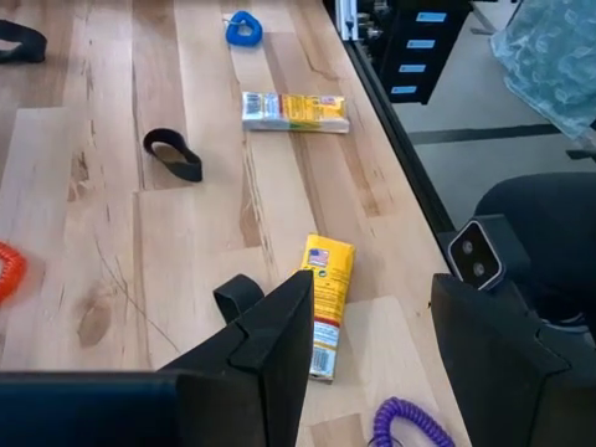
- wrist camera vertical offset from the gripper's centerline to the yellow block at <328, 304>
(Unit: centimeters)
- 8.2 cm down
- Looking at the gripper, is the yellow block at <328, 304> off to its left or its right?
- left
- How much more must the gripper move forward for its fingers to be level with the yellow block at <328, 304>? (Unit: centimeters)
- approximately 13.2 cm
